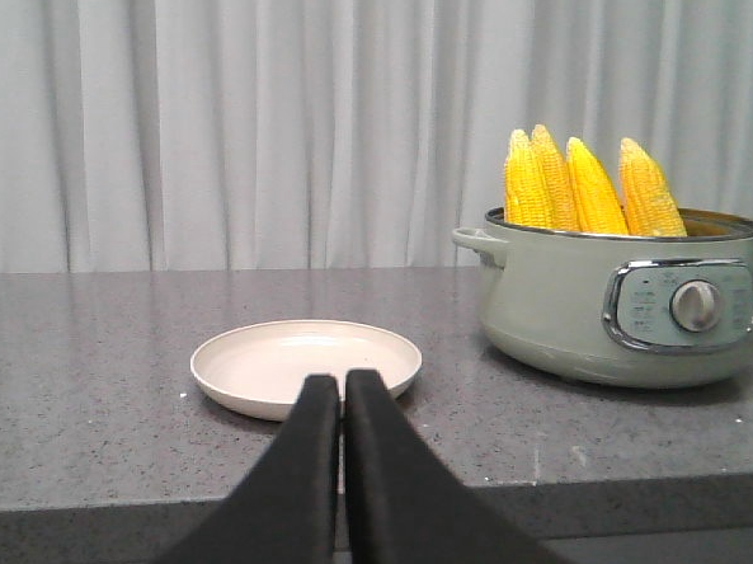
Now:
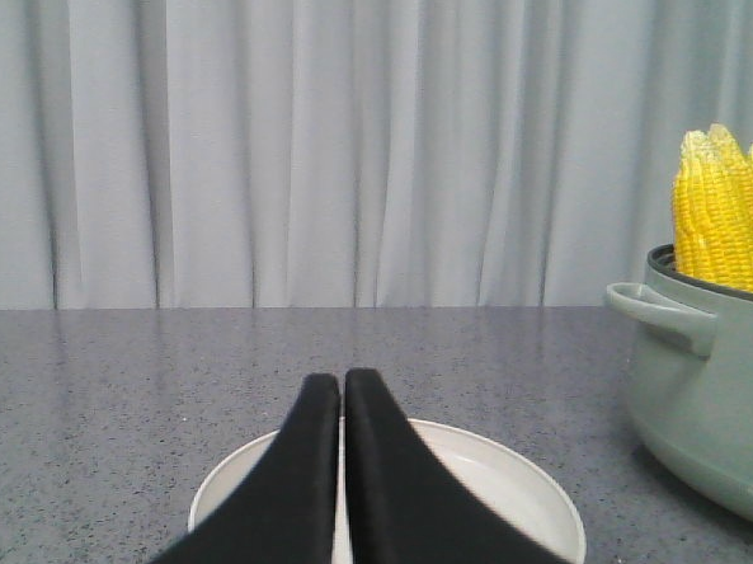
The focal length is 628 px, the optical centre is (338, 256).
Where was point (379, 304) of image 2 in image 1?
[328, 266]
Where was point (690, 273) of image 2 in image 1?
[508, 221]
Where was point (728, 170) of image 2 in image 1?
[537, 155]
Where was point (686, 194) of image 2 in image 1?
[509, 171]
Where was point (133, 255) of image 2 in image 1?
[131, 229]
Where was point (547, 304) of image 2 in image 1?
[460, 264]
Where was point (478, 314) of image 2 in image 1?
[405, 272]
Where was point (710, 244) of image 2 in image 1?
[520, 202]
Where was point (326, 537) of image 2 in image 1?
on the gripper
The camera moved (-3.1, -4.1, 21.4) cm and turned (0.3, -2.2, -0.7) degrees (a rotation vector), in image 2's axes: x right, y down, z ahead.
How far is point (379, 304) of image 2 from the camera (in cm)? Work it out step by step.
Match in image 1: (328, 266)
Lens distortion: small
With the camera's turn undone = (328, 266) rotated by (-0.3, 2.2, 0.7) degrees = (352, 269)
Shift in y = 269 - 304 = -35 px
Pixels from centre = 269 - 256 = 13 px
Depth = (focal length * move down - pixels from centre * move ahead) / shift = (628 * (-4.1) - 13 * 21.4) / (-35) = (-2574.8 - 278.2) / (-35) = -2853 / (-35) = 81.5 cm
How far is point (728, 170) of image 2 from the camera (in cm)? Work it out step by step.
Match in image 1: (537, 155)
Lens distortion: small
With the camera's turn undone = (537, 155) rotated by (-0.3, 2.2, 0.7) degrees = (565, 160)
Shift in x = 565 - 728 = -163 px
Pixels from centre = 565 - 338 = 227 px
Depth = (focal length * move right - pixels from centre * move ahead) / shift = (628 * (-3.1) - 227 * 21.4) / (-163) = (-1946.8 - 4857.8) / (-163) = -6804.6 / (-163) = 41.7 cm
